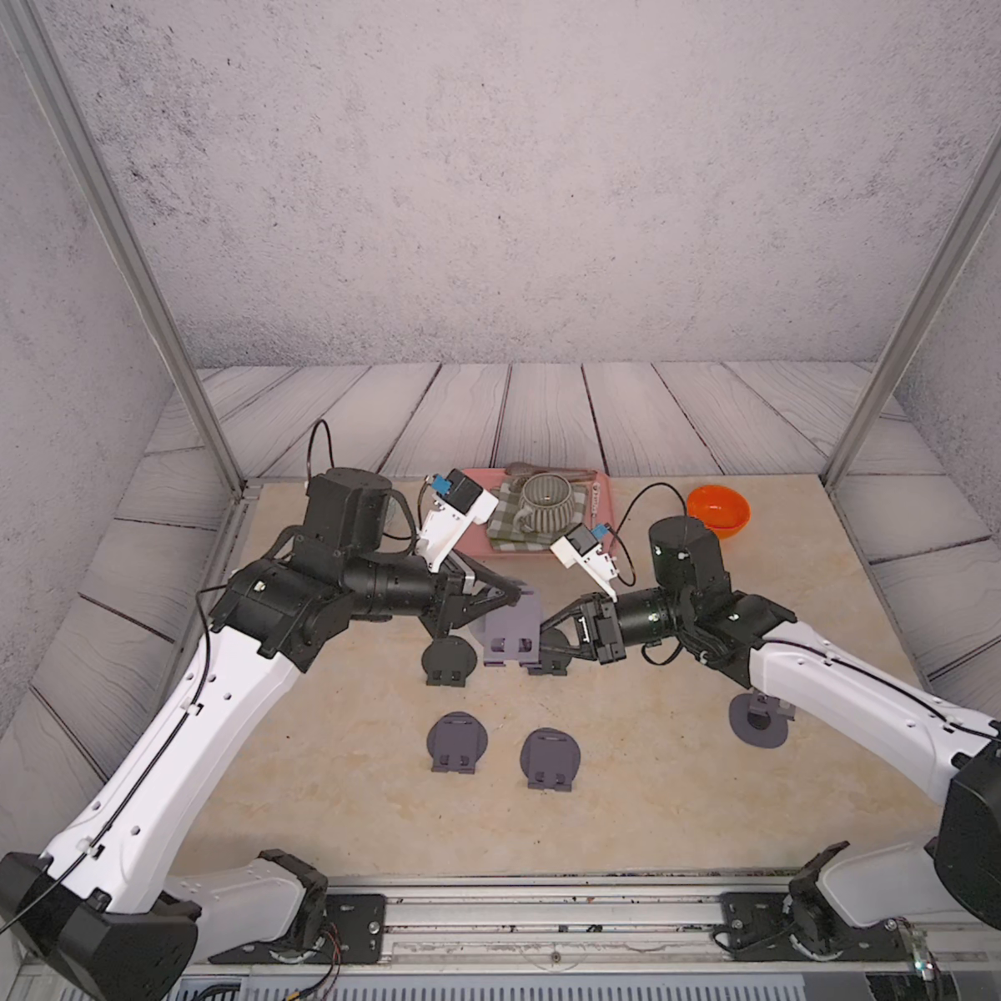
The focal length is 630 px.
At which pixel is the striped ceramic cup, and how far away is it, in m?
(548, 510), 1.081 m
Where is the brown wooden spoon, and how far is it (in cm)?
(521, 469), 124.0 cm
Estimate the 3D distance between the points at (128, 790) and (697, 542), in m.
0.506
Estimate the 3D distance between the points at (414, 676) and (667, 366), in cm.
66.8
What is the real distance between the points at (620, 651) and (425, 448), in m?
0.692
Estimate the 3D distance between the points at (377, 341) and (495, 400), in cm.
23.0
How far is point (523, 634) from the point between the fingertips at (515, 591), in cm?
4.6
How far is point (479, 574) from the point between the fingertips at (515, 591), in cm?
6.0
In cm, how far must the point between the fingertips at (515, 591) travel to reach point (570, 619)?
7.9
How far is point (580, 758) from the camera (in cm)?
88.3
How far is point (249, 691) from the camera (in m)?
0.441
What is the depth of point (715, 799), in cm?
85.3
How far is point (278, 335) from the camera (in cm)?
103.8
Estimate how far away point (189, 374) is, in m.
1.065
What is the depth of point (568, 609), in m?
0.692
